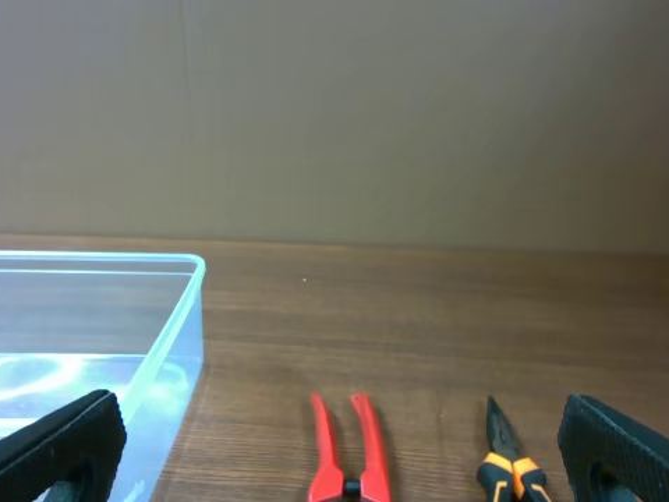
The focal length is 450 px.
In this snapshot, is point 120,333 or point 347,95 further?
point 347,95

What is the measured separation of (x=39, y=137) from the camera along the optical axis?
0.60 metres

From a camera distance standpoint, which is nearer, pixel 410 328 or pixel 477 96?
pixel 410 328

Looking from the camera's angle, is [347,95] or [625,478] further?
[347,95]

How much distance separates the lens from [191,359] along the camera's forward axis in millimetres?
365

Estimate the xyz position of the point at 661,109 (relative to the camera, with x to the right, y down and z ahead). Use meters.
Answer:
(0.401, -0.173, 0.541)

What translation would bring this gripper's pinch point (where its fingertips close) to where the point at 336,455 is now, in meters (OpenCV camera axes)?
(0.000, 0.104, 0.212)

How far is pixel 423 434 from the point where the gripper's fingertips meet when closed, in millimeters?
263

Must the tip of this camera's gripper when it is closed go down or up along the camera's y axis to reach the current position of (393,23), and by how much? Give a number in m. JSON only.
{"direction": "up", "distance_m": 0.296}

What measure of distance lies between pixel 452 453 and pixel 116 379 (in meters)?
0.27

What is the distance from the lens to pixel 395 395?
36.6cm

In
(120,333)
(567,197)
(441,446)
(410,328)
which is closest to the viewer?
(441,446)

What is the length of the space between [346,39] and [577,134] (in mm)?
310

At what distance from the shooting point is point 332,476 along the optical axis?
28.0 centimetres

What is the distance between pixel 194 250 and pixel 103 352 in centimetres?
22.3

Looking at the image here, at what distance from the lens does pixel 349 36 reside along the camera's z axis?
52.4cm

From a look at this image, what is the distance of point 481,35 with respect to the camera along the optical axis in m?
0.52

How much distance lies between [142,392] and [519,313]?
388 mm

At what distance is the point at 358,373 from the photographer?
390 mm

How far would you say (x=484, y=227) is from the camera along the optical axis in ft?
2.03

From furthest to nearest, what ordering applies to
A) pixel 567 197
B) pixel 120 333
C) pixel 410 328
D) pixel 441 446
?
1. pixel 567 197
2. pixel 410 328
3. pixel 120 333
4. pixel 441 446

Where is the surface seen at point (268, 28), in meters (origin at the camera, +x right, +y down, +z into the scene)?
(-0.077, -0.258, 0.524)

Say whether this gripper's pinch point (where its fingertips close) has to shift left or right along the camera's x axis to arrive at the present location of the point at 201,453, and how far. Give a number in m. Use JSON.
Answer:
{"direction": "left", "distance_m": 0.093}

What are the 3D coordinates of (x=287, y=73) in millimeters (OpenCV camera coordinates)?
(-56, -214, 545)

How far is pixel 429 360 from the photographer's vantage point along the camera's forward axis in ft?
1.34

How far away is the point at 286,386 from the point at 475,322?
0.688 feet

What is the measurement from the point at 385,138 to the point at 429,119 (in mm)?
60
